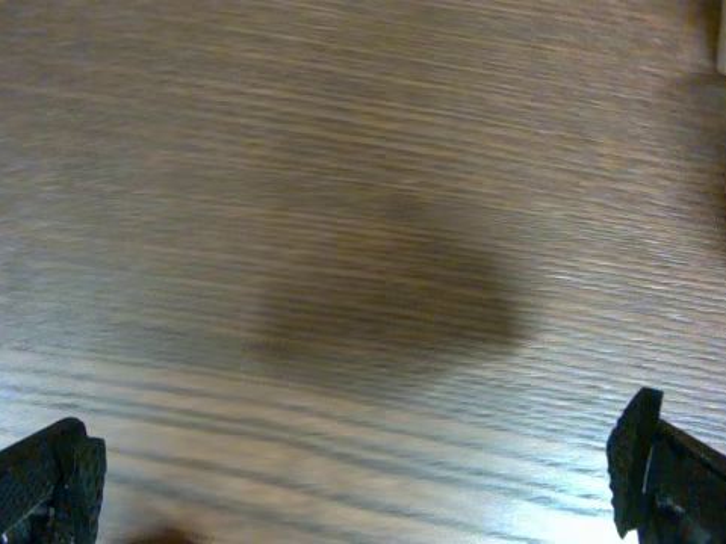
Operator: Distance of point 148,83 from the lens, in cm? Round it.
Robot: 12 cm
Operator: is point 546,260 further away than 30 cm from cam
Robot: no
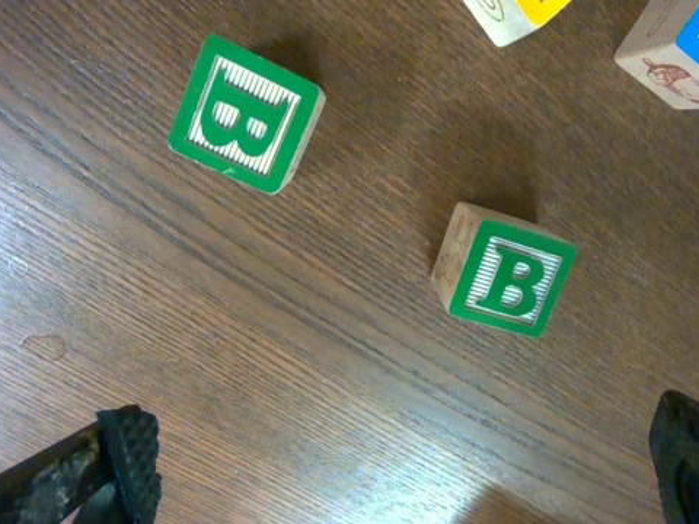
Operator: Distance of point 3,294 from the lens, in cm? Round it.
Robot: 17 cm
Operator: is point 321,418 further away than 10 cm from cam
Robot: yes
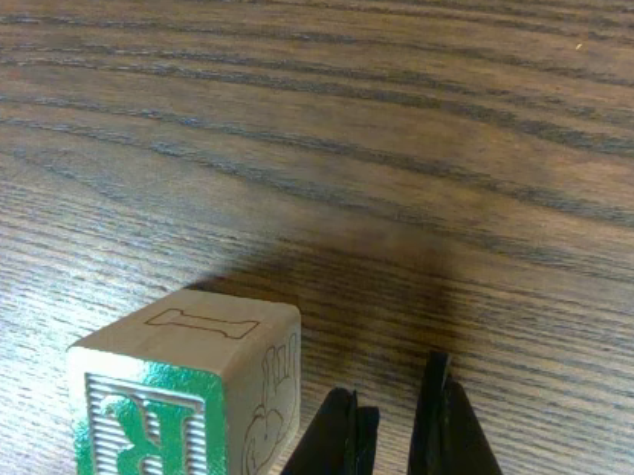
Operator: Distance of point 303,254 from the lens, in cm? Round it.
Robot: 10 cm
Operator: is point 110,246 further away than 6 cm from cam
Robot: yes
